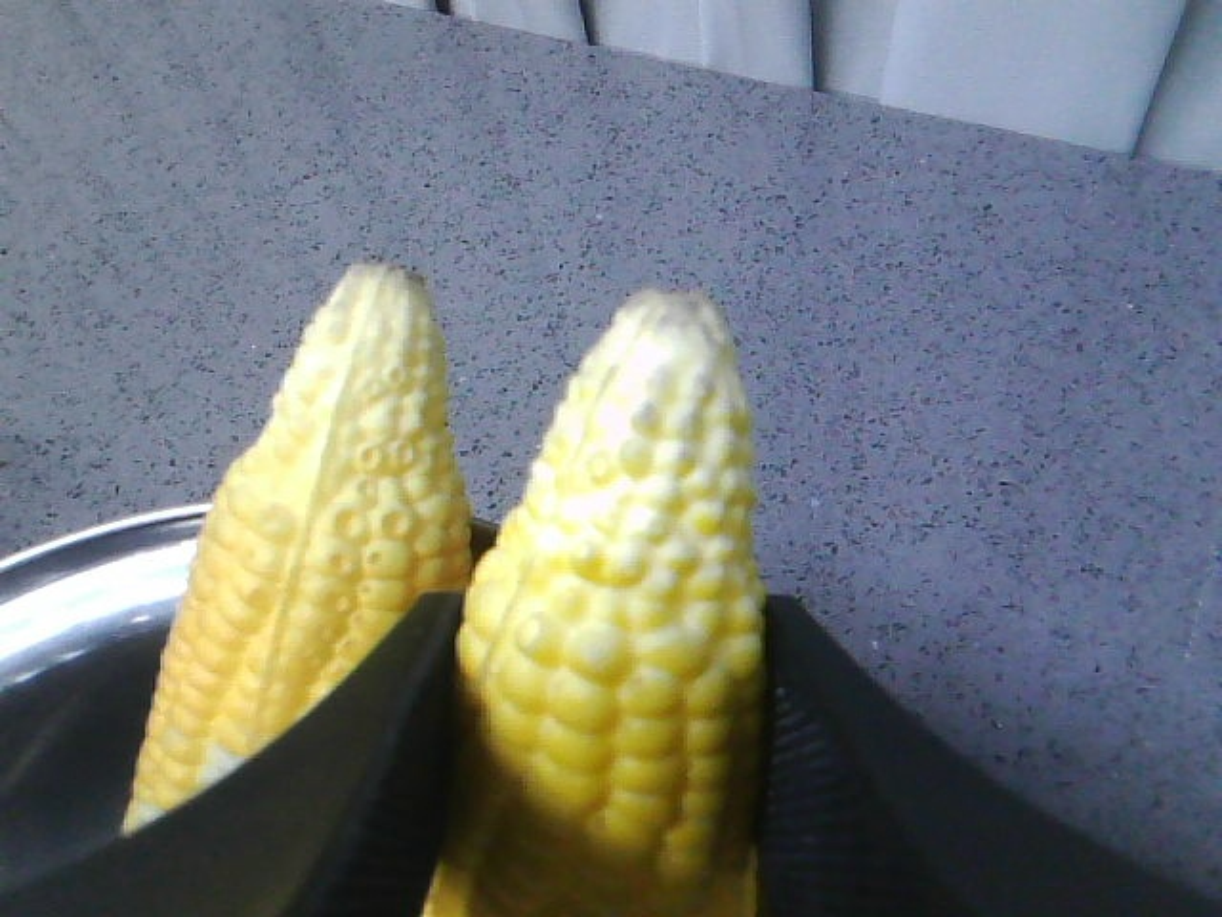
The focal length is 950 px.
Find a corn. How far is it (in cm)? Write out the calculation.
Position in the image: (613, 650)
Edges: (467, 602), (761, 611)
Apparent size = sqrt((761 - 467)^2 + (611 - 602)^2) = 294 px
Actual size ≈ 3.2 cm
Distance from the camera = focal length * actual size / apparent size = 950 * 3.2 / 294 = 10.3 cm
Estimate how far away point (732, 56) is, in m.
0.438
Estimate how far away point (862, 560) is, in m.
0.310
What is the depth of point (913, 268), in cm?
37.8
